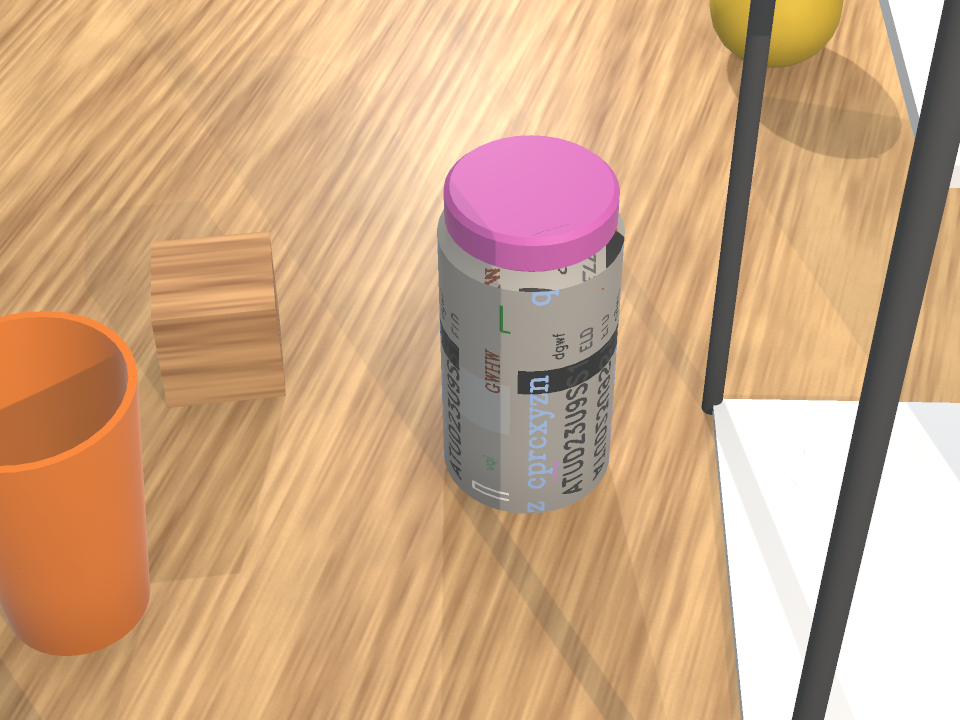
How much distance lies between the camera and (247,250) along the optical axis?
0.696 m

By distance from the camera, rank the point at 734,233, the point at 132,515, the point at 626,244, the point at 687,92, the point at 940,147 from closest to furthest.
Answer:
the point at 940,147
the point at 132,515
the point at 734,233
the point at 626,244
the point at 687,92

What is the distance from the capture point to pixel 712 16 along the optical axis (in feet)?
2.824

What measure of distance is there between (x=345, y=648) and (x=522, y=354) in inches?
4.93

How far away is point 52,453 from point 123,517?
5.7cm

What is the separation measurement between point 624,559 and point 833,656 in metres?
0.216

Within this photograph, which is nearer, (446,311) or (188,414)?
(446,311)

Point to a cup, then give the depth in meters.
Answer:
[73,494], 0.543 meters

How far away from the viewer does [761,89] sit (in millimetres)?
585

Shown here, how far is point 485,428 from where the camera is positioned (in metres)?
0.623

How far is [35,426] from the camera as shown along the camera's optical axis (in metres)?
0.605

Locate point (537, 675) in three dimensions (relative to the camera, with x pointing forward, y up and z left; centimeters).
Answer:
(60.2, -11.2, -2.0)

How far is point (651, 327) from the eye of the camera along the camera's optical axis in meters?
0.733

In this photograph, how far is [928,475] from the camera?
663 mm

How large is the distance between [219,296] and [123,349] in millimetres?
114

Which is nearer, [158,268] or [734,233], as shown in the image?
[734,233]

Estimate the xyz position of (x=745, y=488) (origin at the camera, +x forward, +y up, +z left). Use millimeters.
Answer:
(659, -50, -103)

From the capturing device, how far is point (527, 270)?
567 mm
